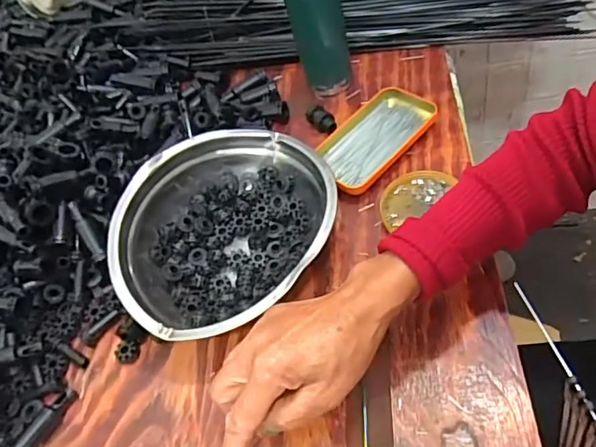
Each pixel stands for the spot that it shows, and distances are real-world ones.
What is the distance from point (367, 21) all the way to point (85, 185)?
406 mm

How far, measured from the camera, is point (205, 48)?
721 millimetres

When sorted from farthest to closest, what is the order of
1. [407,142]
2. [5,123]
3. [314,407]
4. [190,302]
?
[5,123], [407,142], [190,302], [314,407]

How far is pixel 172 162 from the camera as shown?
51.5 centimetres

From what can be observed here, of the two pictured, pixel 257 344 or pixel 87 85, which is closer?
pixel 257 344

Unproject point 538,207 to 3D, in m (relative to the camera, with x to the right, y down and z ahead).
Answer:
(0.181, -0.012, 0.384)

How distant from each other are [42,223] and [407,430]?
382 millimetres

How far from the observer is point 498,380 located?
0.397m

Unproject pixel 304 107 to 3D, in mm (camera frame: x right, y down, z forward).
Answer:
(9, -137, 632)

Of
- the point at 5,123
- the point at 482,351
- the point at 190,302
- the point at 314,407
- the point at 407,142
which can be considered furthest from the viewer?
the point at 5,123

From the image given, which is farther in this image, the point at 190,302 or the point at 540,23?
the point at 540,23

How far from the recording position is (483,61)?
1024 millimetres

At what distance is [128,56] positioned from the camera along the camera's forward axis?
0.753 metres

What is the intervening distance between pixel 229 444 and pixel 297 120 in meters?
0.383

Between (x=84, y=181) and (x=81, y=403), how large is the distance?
219 millimetres

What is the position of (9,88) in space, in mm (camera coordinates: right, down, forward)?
(-348, -163, 683)

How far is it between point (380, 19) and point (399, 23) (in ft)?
0.086

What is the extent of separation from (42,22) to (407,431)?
0.789 meters

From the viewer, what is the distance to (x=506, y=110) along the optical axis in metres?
1.120

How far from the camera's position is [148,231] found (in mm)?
530

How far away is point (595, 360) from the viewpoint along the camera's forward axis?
0.537m

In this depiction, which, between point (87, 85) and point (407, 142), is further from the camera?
point (87, 85)

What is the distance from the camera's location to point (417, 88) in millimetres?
623
